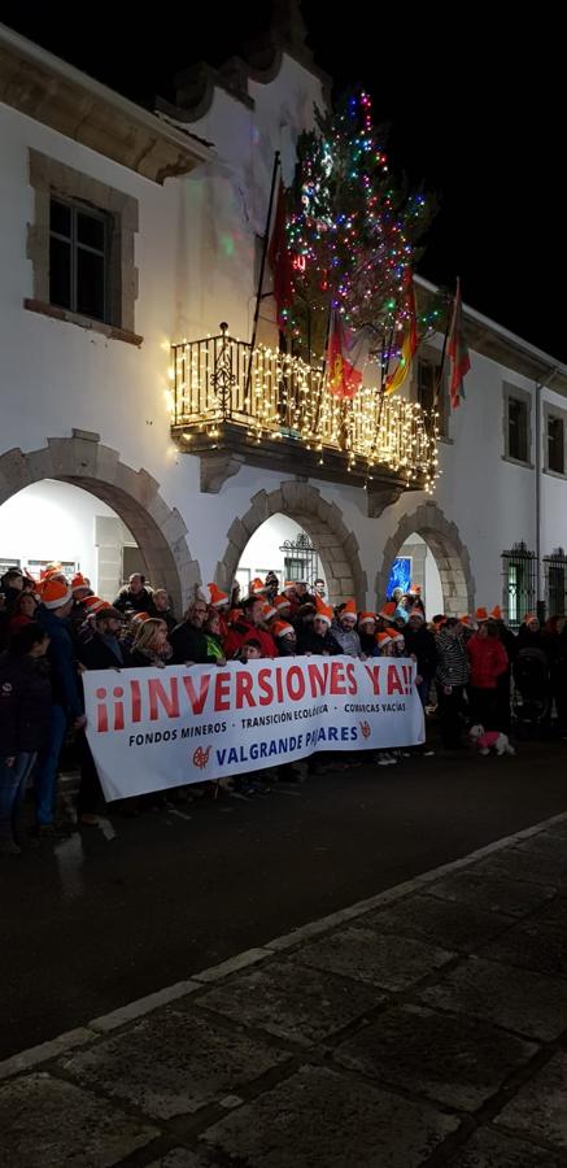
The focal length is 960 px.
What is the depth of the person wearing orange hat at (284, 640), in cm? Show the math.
Edges: (280, 619), (289, 656)
Actual span: about 41.6 cm
Span in the image = sqrt((289 - 280)^2 + (656 - 619)^2) = 38 px
Distance from the camera = focal length * actual span / span in the image = 960 * 41.6 / 38 = 1050.9 cm
